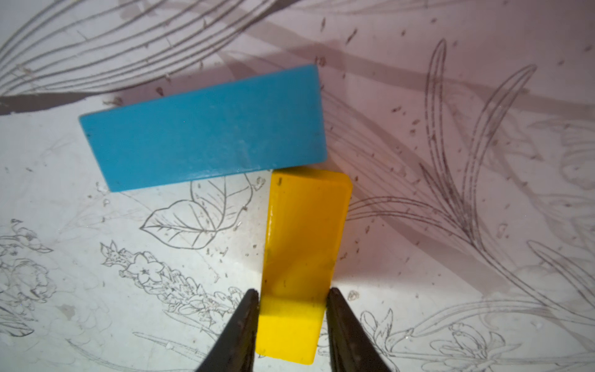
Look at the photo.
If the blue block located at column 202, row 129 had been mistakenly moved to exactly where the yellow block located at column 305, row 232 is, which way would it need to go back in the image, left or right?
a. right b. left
b
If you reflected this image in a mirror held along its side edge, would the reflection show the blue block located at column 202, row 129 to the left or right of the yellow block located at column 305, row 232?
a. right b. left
a
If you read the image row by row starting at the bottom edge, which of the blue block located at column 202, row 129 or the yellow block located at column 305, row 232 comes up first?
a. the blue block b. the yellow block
b
